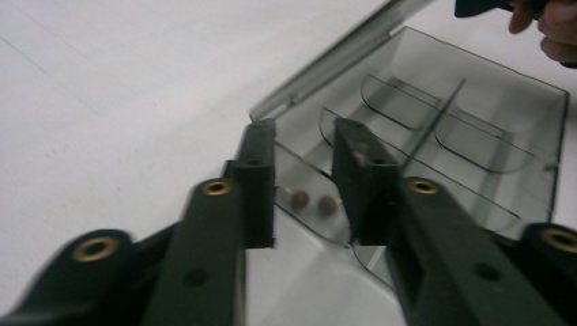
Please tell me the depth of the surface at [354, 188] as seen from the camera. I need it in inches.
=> Maybe 3.4 in.
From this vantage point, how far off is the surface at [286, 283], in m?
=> The surface at [286, 283] sits about 0.135 m away.
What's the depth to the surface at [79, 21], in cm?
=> It's roughly 26.4 cm from the lens.
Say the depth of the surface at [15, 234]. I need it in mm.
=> The surface at [15, 234] sits about 132 mm away.
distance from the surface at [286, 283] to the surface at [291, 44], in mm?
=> That's roughly 231 mm.
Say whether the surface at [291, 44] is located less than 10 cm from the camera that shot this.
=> No.
